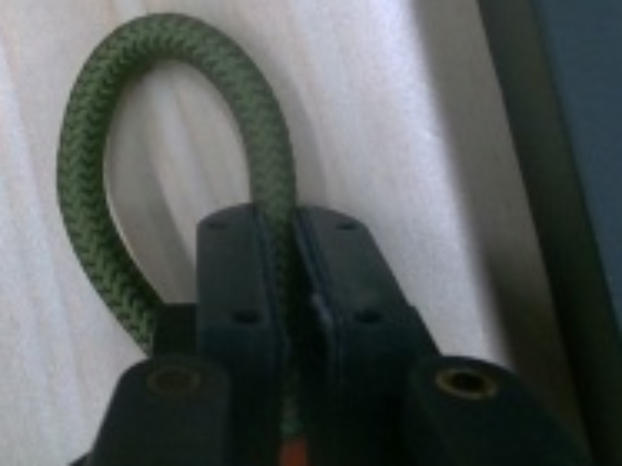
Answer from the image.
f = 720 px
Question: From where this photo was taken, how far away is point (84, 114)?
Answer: Estimated at 9.8 centimetres.

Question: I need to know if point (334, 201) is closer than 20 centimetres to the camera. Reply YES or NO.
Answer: YES

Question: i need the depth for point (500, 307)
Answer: It's 11.1 centimetres away.

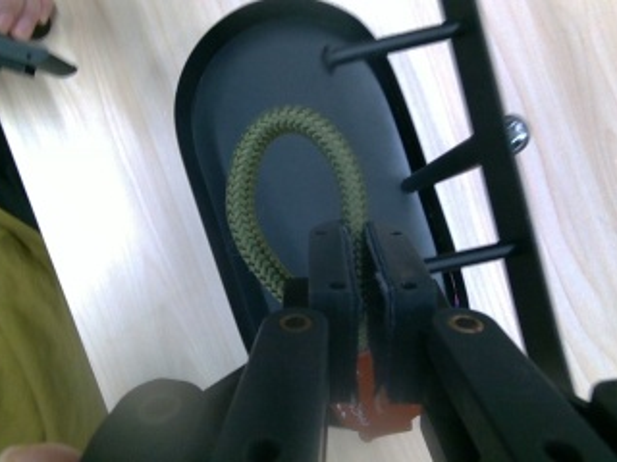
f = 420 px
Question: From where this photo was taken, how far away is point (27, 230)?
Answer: Estimated at 39.6 centimetres.

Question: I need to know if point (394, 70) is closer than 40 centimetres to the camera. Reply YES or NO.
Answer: YES

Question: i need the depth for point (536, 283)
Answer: It's 11.1 centimetres away.

